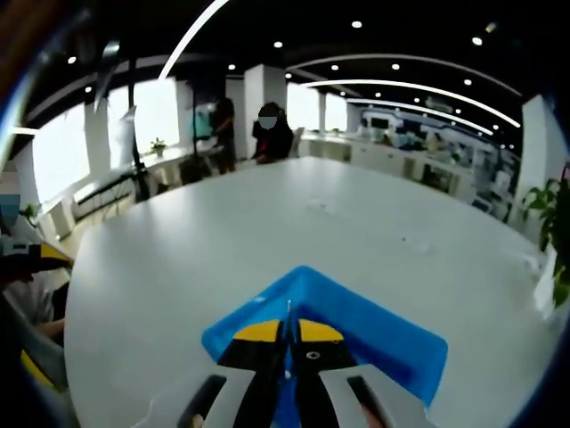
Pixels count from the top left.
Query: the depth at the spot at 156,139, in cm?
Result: 201.9 centimetres
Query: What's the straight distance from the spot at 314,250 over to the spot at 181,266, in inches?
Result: 8.6 inches
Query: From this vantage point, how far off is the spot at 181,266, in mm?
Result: 260 millimetres
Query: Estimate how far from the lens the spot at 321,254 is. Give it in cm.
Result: 29.1 centimetres
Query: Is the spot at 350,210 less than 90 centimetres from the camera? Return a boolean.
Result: true
